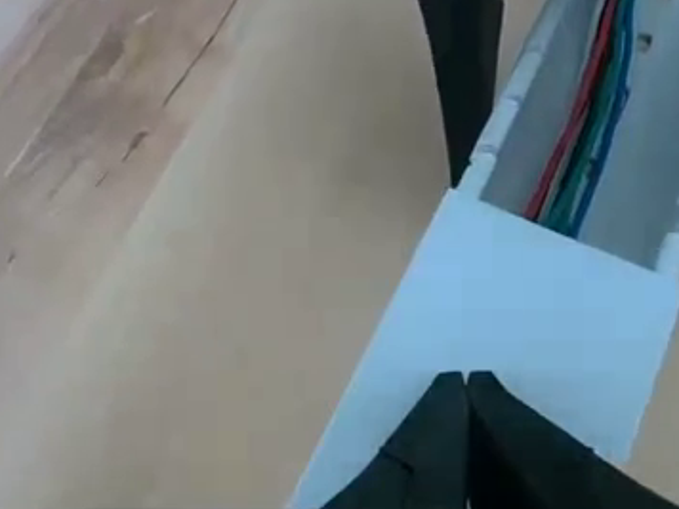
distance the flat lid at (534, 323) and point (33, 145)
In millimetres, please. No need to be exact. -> 133
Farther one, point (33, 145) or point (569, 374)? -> point (33, 145)
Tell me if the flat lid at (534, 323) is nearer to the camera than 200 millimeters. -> Yes.
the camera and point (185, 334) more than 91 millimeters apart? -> Yes.
